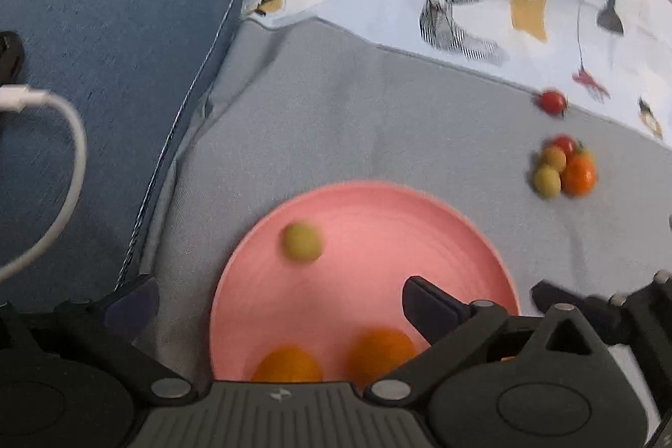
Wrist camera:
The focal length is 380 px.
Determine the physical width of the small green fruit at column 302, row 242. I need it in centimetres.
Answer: I'd put it at 2.8 centimetres.
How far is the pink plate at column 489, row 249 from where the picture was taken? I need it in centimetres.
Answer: About 23.0 centimetres.
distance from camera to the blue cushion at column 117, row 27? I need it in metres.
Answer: The depth is 0.189 metres.
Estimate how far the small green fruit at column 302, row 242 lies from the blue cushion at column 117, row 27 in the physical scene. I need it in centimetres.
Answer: 17.3 centimetres
